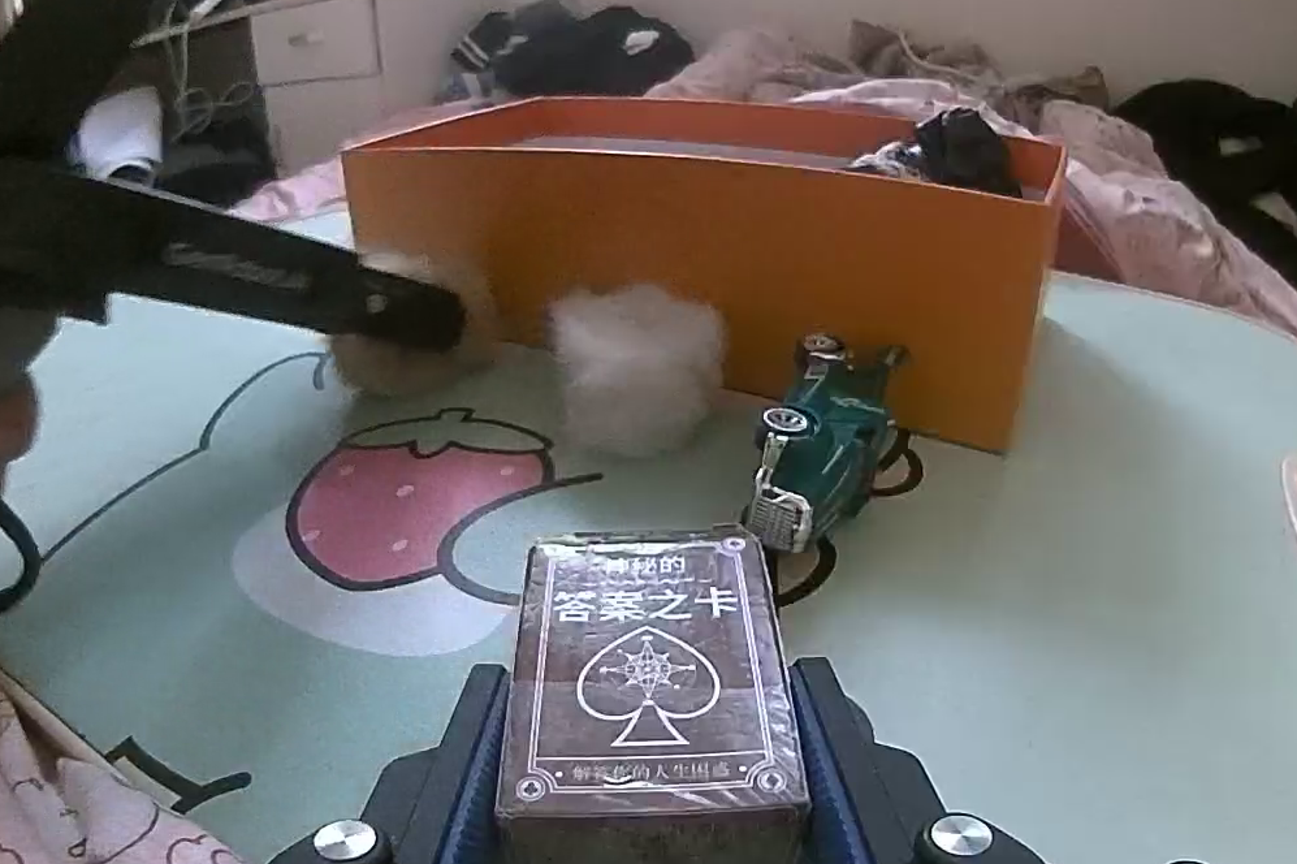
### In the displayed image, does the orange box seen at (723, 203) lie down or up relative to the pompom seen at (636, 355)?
Up

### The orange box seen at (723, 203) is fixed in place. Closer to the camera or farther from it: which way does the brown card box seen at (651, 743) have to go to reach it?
Farther

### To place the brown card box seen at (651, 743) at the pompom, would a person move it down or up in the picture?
Up

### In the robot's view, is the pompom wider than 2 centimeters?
Yep

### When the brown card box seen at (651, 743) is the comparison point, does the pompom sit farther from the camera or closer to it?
Farther

